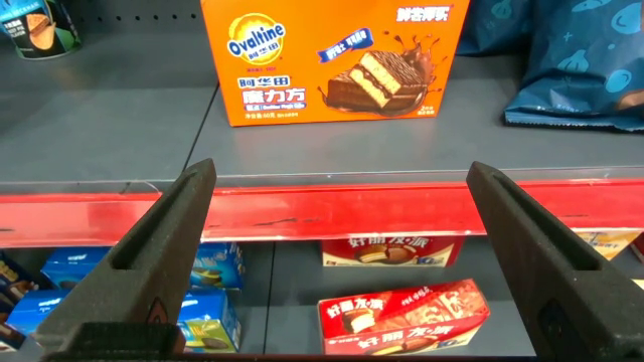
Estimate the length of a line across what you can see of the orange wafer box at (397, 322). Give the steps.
Real size ≈ 24.8 cm
Edge pixels: (322, 333), (489, 309)
Size in pixels = √((489 - 322)² + (333 - 309)²) = 169 px
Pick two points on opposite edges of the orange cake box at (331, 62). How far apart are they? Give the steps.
Real size ≈ 17.6 cm
Edge pixels: (215, 62), (451, 62)
Size in pixels = 451 - 215 = 236 px
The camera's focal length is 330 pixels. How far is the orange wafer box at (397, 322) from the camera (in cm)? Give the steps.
Distance from the camera = focal length × real size / size in pixels = 330 × 24.8 / 169 = 48.4 cm
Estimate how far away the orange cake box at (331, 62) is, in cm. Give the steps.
Distance from the camera = focal length × real size / size in pixels = 330 × 17.6 / 236 = 24.6 cm
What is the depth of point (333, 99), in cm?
26.4
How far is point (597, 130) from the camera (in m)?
0.26
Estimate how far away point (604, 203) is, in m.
0.23
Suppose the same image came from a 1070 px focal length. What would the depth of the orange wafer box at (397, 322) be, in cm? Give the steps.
Distance from the camera = focal length × real size / size in pixels = 1070 × 24.8 / 169 = 157.0 cm
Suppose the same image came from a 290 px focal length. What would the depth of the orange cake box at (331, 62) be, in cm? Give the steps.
Distance from the camera = focal length × real size / size in pixels = 290 × 17.6 / 236 = 21.6 cm
